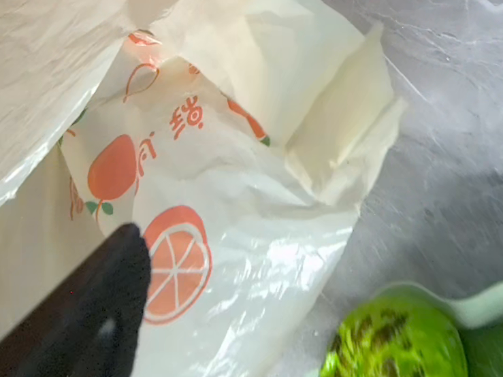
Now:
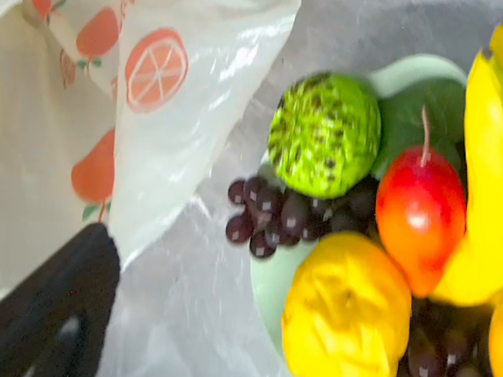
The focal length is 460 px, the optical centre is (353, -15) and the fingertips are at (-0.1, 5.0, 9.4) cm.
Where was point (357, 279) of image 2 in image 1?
out of view
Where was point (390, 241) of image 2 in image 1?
out of view
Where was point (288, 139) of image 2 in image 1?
out of view
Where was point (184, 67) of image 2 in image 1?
[207, 269]
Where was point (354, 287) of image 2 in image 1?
out of view
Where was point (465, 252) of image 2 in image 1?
out of view
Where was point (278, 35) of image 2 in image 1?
[330, 252]
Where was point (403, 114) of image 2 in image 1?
[500, 370]
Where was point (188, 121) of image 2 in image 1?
[206, 349]
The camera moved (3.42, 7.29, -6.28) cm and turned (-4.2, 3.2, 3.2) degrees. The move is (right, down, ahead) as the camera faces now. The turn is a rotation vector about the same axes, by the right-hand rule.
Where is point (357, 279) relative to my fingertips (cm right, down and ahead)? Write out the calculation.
Match in image 1: out of view, so can't triangulate
Depth ≈ 23.7 cm
Right of the camera ≈ 0.2 cm
Down from the camera ≈ 14.2 cm
Offset = (right, down, depth) - fingertips = (0.2, 14.2, 23.7) - (-0.1, 5.0, 9.4) = (0.3, 9.2, 14.3) cm
Is that point where the fingertips would close? no
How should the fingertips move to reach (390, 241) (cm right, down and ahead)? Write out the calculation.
Match in image 1: out of view, so can't triangulate
Depth ≈ 24.5 cm
Right of the camera ≈ 2.0 cm
Down from the camera ≈ 12.8 cm
Offset = (right, down, depth) - fingertips = (2.0, 12.8, 24.5) - (-0.1, 5.0, 9.4) = (2.1, 7.8, 15.1) cm
Is that point where the fingertips would close? no
